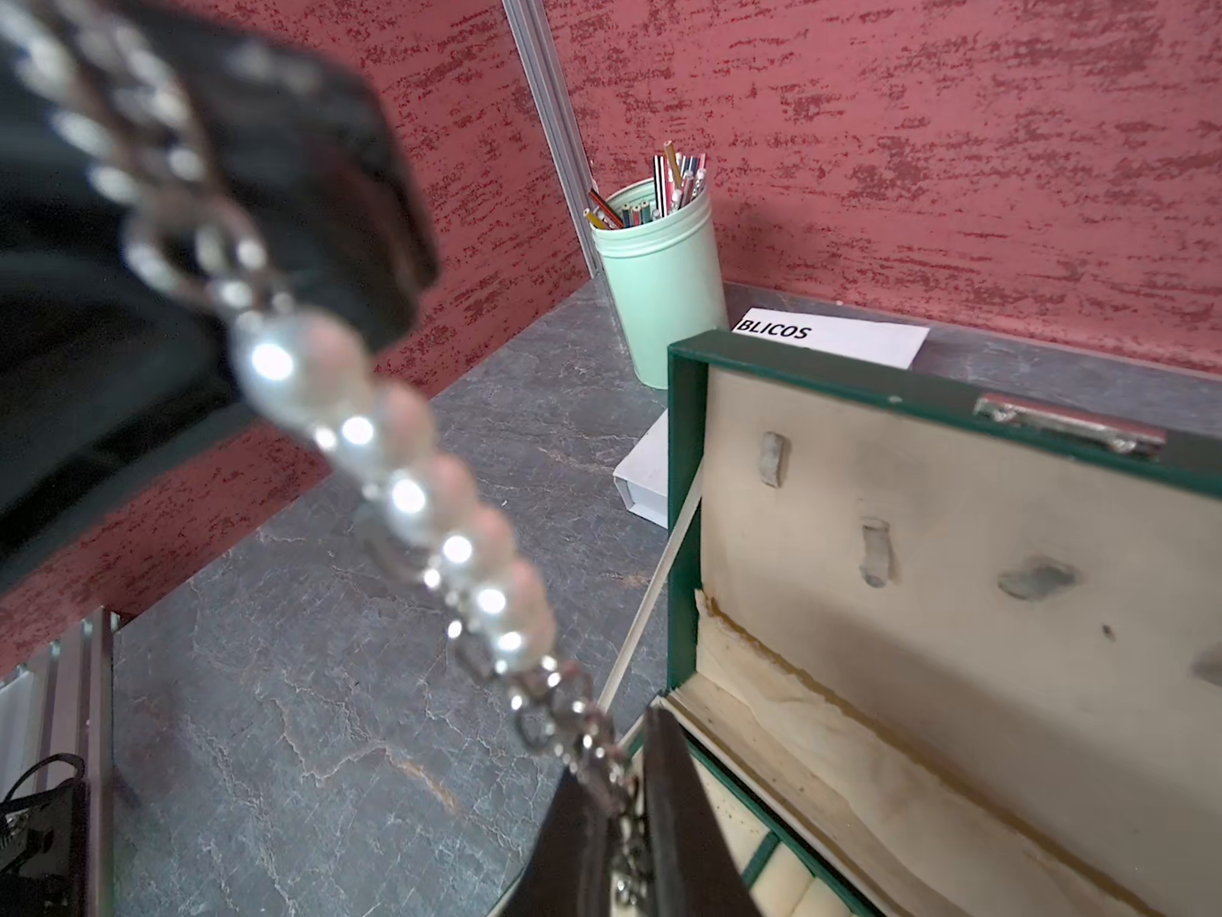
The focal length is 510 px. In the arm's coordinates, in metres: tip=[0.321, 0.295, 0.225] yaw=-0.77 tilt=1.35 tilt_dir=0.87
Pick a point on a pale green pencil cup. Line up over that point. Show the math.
Pale green pencil cup: at (663, 272)
Spot straight below the gripper: below the picture
Error right in the picture ≈ 0.009 m
Error up in the picture ≈ 0.382 m
Picture right, in the arm's axes = (cos(yaw), sin(yaw)) = (cos(-0.77), sin(-0.77)) = (0.718, -0.696)
Picture up, in the arm's axes = (-sin(yaw), cos(yaw)) = (0.696, 0.718)
Move = error right × picture right + error up × picture up = 0.009 × (0.718, -0.696) + 0.382 × (0.696, 0.718) = (0.272, 0.268) m
New position = tip + move = (0.321, 0.295) + (0.272, 0.268) = (0.593, 0.563) m
Distance to move = √(0.272² + 0.268²) = 0.382 m
Lined up already (within 0.02 m)? 0.382 ≥ 0.02, so no
